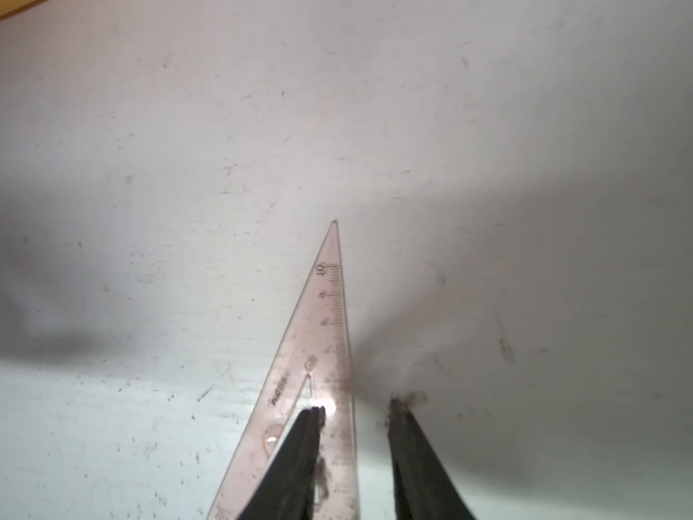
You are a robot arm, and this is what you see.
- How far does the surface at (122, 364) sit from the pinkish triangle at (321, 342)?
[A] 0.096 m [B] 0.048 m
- [A]
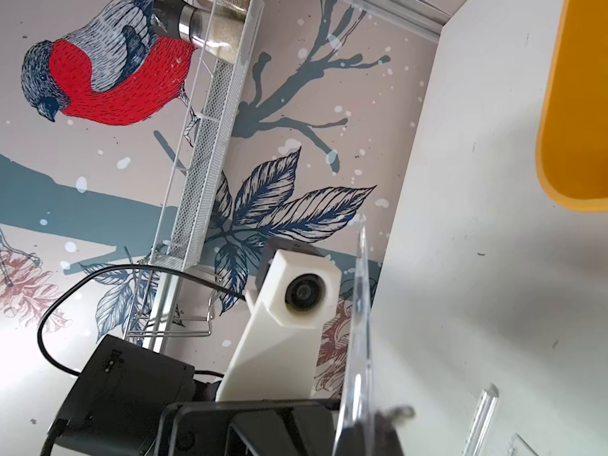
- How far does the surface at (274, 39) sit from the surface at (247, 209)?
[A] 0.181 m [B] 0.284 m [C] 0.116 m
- [B]
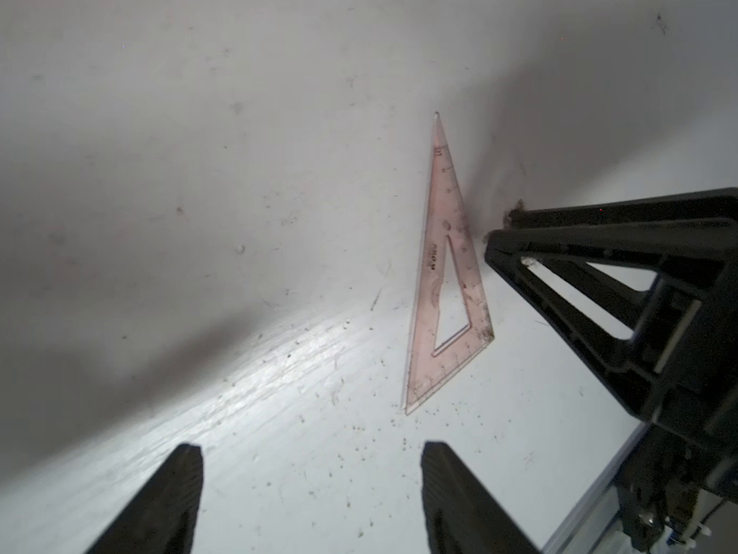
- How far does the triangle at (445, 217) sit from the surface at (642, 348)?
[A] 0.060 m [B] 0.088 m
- [B]
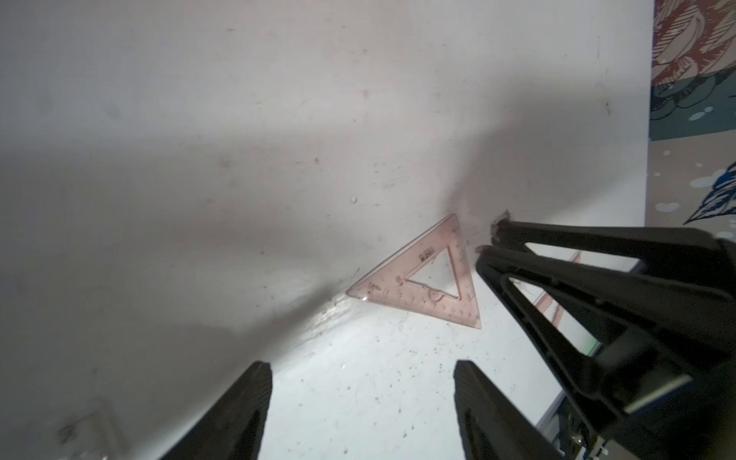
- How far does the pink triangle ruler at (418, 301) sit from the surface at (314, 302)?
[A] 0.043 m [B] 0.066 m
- [B]
